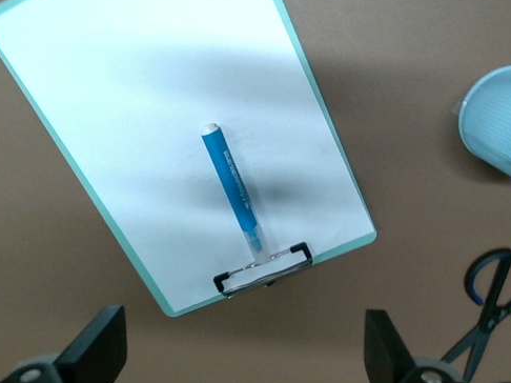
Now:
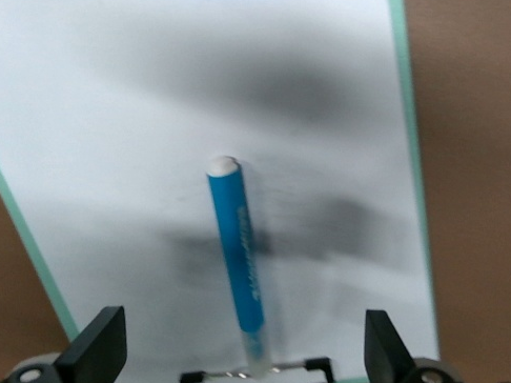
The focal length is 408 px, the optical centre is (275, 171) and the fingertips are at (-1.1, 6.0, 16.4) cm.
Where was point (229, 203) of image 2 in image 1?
[217, 150]
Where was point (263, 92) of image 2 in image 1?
[223, 81]
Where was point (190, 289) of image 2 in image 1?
[207, 213]
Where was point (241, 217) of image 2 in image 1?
[227, 157]
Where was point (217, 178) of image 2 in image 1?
[207, 135]
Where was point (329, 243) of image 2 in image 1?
[285, 164]
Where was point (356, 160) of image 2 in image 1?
[288, 111]
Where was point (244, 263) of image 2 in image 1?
[235, 186]
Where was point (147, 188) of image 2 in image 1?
[168, 154]
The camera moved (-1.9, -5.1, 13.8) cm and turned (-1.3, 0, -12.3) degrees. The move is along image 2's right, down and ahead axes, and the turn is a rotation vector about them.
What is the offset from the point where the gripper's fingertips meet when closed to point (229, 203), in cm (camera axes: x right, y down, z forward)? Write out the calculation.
Match in image 1: (217, 150)
Lens distortion: small
With the camera's turn undone = (217, 150) rotated by (1.3, 0, 12.3) degrees = (224, 129)
Disparity in y = 129 − 203 = -74 px
Pixels from centre = 129 − 171 = -42 px
Depth = (focal length × move down − pixels from centre × move ahead) ÷ disparity = (408 × (-5.1) − (-42) × 13.8) ÷ (-74) = (-2080.8 − (-579.6)) ÷ (-74) = -1501.2 ÷ (-74) = 20.3 cm
Right of the camera = (x − centre x) × depth ÷ focal length = (229 − 275) × 20.3 ÷ 408 = -2.3 cm
Down from the camera = (y − centre y) × depth ÷ focal length = (203 − 171) × 20.3 ÷ 408 = 1.6 cm
Offset = (right, down, depth) − fingertips = (-2.3, 1.6, 20.3) − (-1.1, 6.0, 16.4) = (-1.2, -4.4, 3.9) cm
Between the fingers? no
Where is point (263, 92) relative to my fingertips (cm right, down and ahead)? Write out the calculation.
Match in image 1: (223, 81)
Lens distortion: small
With the camera's turn undone = (223, 81) rotated by (1.3, 0, 12.3) degrees = (244, 62)
Disparity in y = 62 − 92 = -30 px
Pixels from centre = 62 − 171 = -109 px
Depth = (focal length × move down − pixels from centre × move ahead) ÷ disparity = (408 × (-5.1) − (-109) × 13.8) ÷ (-30) = (-2080.8 − (-1504.2)) ÷ (-30) = -576.6 ÷ (-30) = 19.2 cm
Right of the camera = (x − centre x) × depth ÷ focal length = (263 − 275) × 19.2 ÷ 408 = -0.6 cm
Down from the camera = (y − centre y) × depth ÷ focal length = (92 − 171) × 19.2 ÷ 408 = -3.7 cm
Offset = (right, down, depth) − fingertips = (-0.6, -3.7, 19.2) − (-1.1, 6.0, 16.4) = (0.5, -9.7, 2.8) cm
Between the fingers? no
